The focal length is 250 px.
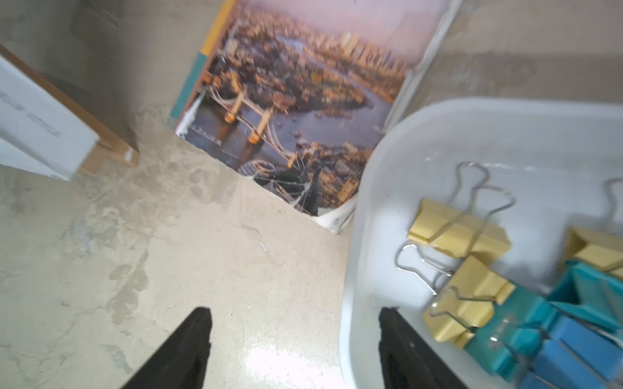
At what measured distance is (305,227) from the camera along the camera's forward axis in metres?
0.208

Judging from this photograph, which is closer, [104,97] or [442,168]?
[442,168]

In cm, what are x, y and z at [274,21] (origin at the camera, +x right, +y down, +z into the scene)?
(-3.2, -13.6, 20.5)

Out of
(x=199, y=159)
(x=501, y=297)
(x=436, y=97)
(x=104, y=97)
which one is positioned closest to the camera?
(x=501, y=297)

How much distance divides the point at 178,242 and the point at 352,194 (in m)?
0.165

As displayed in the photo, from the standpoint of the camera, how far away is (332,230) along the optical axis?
7.60 inches

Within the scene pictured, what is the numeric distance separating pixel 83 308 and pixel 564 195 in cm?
41.7

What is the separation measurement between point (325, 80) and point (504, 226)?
157mm

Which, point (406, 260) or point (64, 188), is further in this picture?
point (64, 188)

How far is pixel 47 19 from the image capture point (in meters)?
0.284

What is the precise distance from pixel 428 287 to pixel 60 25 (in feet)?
1.551

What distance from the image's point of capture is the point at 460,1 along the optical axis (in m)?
0.185

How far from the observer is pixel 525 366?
16.9cm

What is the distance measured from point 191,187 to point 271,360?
155mm

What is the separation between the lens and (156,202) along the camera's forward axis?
238mm

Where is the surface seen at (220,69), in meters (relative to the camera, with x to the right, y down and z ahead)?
(-0.080, -0.103, 0.214)

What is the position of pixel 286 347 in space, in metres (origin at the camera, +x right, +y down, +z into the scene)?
(-0.021, 0.113, 0.206)

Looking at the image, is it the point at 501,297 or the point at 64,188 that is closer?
the point at 501,297

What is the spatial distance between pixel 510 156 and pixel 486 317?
3.85 inches

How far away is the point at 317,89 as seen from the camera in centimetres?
19.5

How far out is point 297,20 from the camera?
201mm

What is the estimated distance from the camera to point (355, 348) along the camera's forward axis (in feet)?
0.461

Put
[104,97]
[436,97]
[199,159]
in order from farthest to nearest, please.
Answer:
[104,97]
[199,159]
[436,97]
